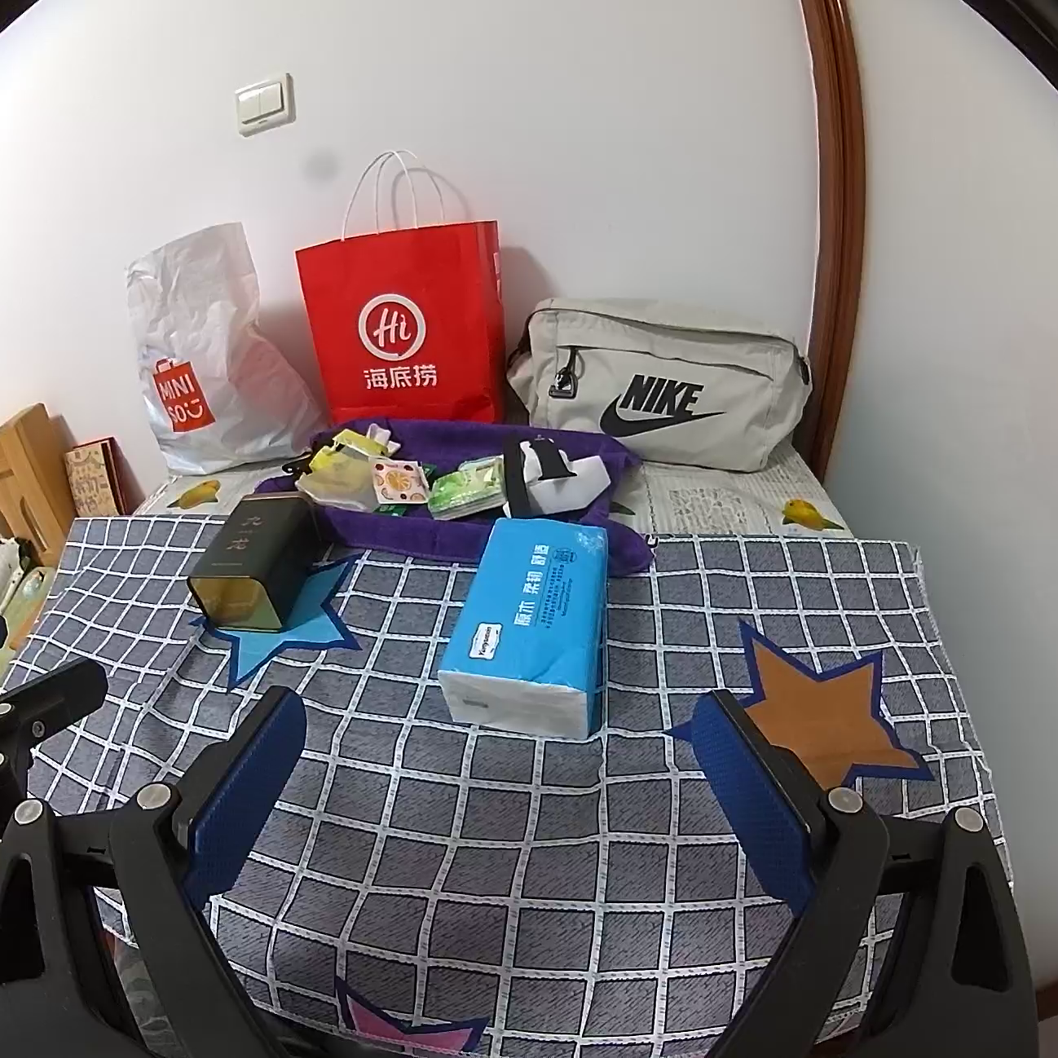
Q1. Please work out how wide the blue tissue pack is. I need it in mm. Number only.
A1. 92

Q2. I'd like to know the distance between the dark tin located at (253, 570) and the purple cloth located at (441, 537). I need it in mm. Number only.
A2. 162

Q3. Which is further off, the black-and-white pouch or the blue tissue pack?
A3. black-and-white pouch

